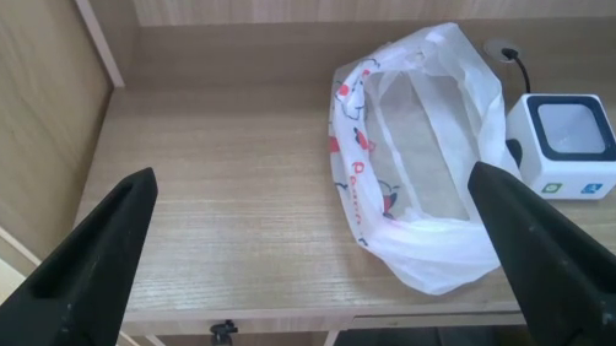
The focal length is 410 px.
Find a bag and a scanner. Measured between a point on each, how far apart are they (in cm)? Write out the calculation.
Bag: pixel (415, 152), depth ≈ 51.8 cm
Scanner: pixel (568, 146), depth ≈ 45.2 cm
Gap across the image ≈ 14.9 cm
Depth gap = 51.8 − 45.2 = 6.6 cm
Straight-line distance = √(gap across the image² + depth gap²) = √(14.9² + 6.6²) = 16.3 cm
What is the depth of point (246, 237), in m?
0.456
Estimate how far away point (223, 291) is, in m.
0.422
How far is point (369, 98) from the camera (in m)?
0.557
